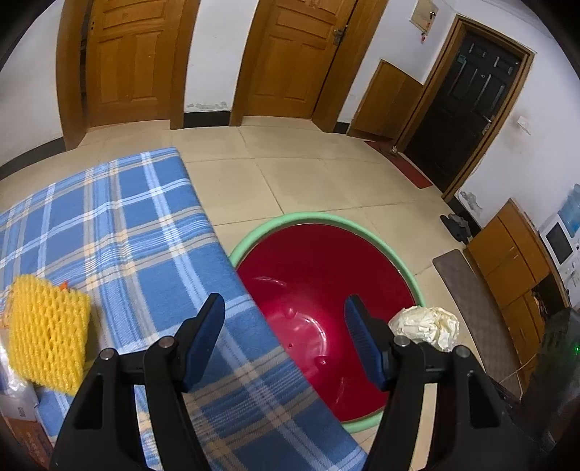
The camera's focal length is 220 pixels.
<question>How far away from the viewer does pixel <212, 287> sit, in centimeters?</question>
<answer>16.3 cm.</answer>
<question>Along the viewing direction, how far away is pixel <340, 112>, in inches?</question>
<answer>70.6 in.</answer>
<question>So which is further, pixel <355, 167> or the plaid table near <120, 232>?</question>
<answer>Pixel <355, 167>.</answer>
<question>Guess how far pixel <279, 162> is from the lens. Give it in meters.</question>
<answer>1.343 m.</answer>
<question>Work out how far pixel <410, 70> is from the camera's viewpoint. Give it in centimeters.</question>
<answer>149.8 cm.</answer>
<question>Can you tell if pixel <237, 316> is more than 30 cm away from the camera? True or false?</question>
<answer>False.</answer>
